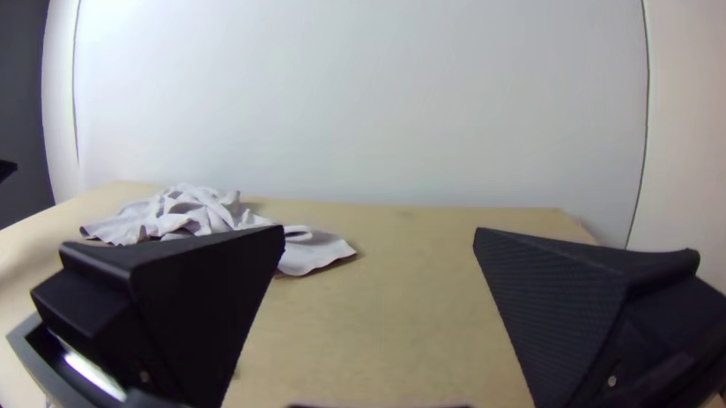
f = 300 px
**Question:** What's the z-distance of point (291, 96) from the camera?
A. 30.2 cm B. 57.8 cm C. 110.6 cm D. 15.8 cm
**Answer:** B

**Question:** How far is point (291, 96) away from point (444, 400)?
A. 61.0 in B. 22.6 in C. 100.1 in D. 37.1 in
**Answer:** B

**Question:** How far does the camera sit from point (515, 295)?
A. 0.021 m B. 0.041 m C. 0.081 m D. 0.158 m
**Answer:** C

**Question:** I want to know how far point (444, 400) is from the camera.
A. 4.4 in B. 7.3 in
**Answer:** B

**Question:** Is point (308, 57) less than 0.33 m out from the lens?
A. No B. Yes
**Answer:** A

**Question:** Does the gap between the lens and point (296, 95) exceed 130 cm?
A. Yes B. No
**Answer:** B

